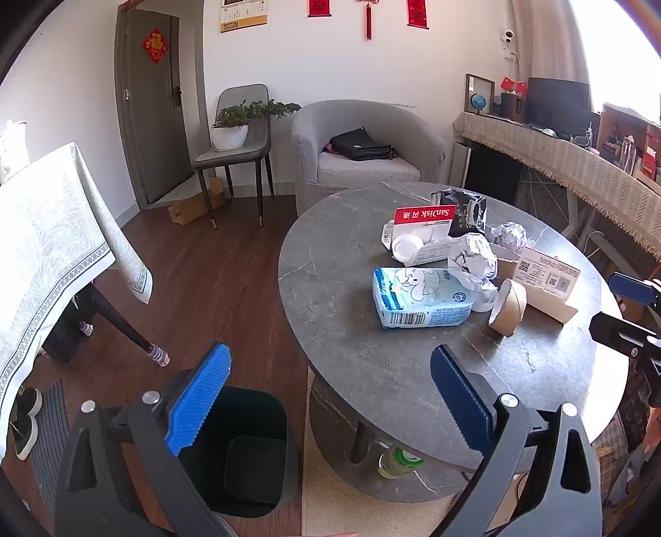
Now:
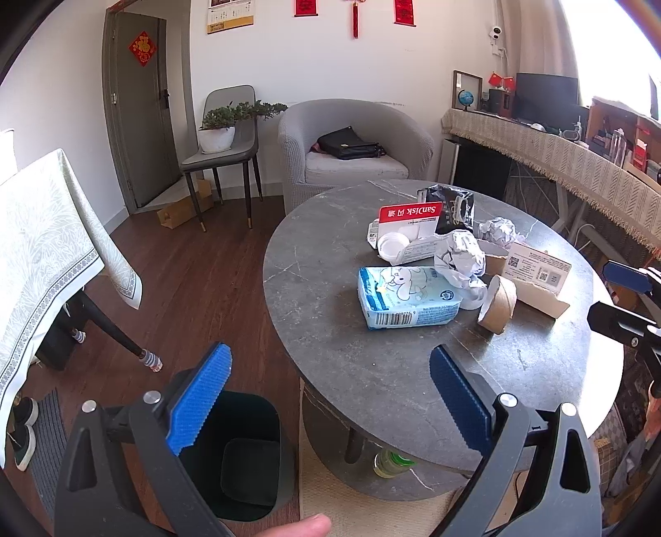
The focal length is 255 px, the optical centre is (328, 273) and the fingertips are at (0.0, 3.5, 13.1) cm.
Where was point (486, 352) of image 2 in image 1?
[495, 355]
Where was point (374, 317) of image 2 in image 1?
[388, 317]
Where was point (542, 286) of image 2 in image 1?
[551, 291]
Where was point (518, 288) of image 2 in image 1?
[528, 292]
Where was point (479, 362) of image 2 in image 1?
[488, 364]
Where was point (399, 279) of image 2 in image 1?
[413, 279]
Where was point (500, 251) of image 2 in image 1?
[512, 256]
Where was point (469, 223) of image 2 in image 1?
[481, 227]
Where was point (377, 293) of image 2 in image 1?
[392, 293]
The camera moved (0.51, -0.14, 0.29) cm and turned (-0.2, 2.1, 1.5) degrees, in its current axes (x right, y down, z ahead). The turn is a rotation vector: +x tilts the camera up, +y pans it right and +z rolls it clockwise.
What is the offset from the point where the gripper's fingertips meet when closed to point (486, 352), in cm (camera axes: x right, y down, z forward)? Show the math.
Same point in image 1: (495, 355)
Lens distortion: too large to triangulate
Estimated depth ≈ 15.9 cm
Right of the camera ≈ 12.0 cm
Down from the camera ≈ 6.0 cm
From the fingertips = (right, down, depth) − fingertips = (12.0, 6.0, 15.9) − (0.0, 3.5, 13.1) = (12.0, 2.5, 2.8) cm
Between the fingers? no
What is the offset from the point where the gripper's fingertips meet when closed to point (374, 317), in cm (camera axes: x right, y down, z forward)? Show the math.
Same point in image 1: (388, 317)
Lens distortion: small
Without the rotation = (388, 317) rotated by (0.2, -2.1, -1.5) degrees = (379, 314)
Disparity in x = 379 − 374 = 5 px, too small to triangulate
Estimated depth ≈ 17.3 cm
Right of the camera = (x − centre x) × depth ÷ focal length = (374 − 328) × 17.3 ÷ 255 = 3.1 cm
Down from the camera = (y − centre y) × depth ÷ focal length = (317 − 273) × 17.3 ÷ 255 = 3.0 cm
From the fingertips = (right, down, depth) − fingertips = (3.1, 3.0, 17.3) − (0.0, 3.5, 13.1) = (3.1, -0.5, 4.2) cm
Between the fingers? no
